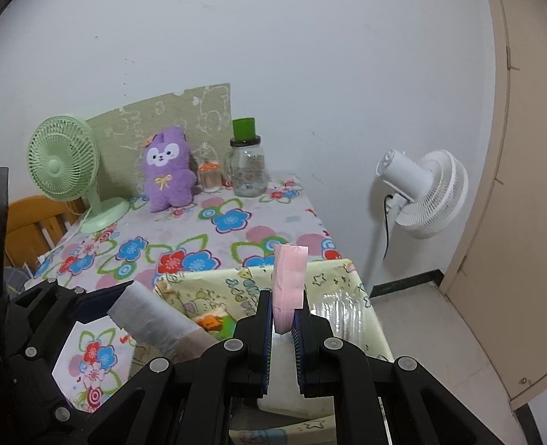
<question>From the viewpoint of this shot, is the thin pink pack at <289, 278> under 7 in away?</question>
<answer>yes</answer>
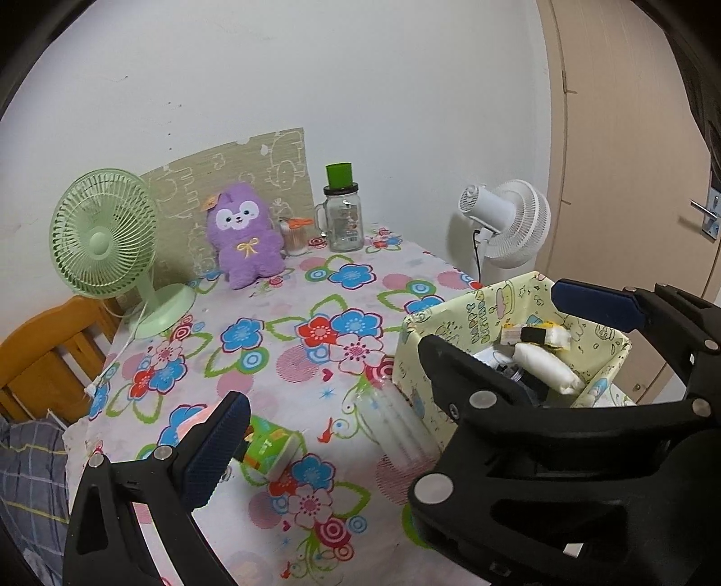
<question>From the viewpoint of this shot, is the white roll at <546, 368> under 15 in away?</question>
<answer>yes</answer>
